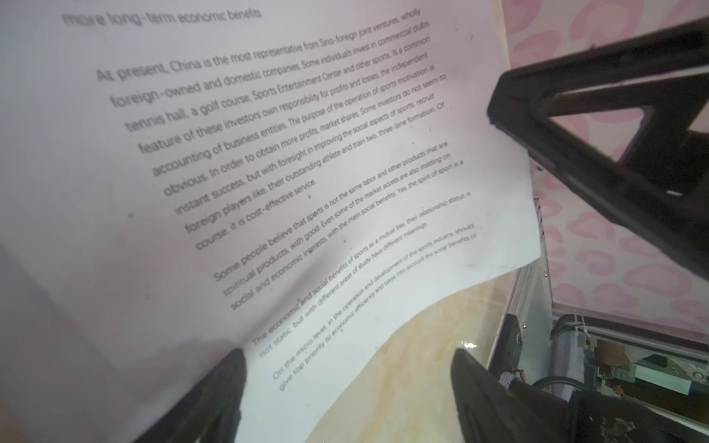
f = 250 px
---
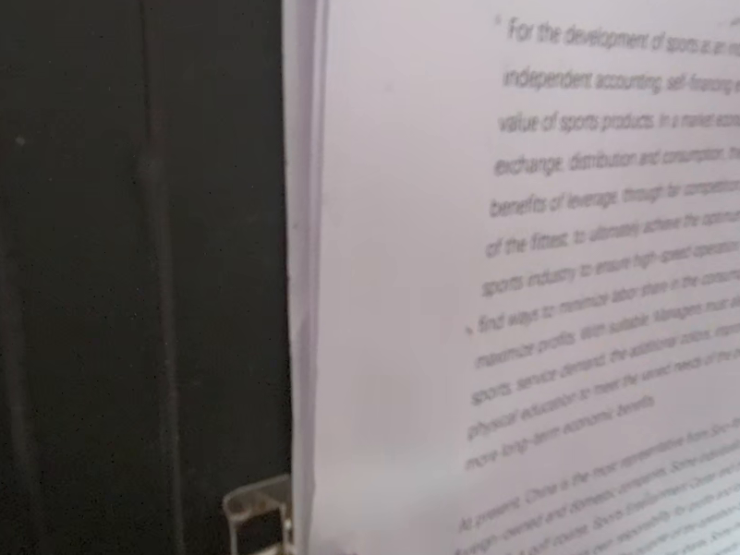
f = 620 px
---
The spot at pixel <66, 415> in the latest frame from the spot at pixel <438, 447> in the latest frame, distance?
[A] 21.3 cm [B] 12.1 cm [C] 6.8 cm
C
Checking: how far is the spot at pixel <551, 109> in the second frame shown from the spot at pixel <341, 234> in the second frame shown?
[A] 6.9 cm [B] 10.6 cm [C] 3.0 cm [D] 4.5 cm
D
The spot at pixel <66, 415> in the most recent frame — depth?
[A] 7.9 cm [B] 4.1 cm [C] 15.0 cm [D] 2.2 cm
A
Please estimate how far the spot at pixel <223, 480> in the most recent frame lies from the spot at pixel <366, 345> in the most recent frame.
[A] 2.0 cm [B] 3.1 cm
B
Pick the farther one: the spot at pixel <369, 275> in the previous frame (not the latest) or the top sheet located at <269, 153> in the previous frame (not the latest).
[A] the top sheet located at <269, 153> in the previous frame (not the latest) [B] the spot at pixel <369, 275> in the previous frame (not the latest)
B
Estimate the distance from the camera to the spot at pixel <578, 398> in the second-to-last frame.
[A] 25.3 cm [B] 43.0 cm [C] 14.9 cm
A
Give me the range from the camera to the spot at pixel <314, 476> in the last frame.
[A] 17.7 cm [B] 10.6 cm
B
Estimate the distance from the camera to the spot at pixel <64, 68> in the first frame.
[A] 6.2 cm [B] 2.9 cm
A
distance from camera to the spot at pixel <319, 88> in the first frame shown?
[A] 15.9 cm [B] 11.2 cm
B
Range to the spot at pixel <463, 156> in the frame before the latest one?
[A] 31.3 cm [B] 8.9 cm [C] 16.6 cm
C
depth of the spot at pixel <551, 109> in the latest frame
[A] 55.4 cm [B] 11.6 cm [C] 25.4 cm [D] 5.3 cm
B
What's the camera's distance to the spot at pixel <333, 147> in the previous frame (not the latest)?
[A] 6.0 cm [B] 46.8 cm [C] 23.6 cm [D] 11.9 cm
D
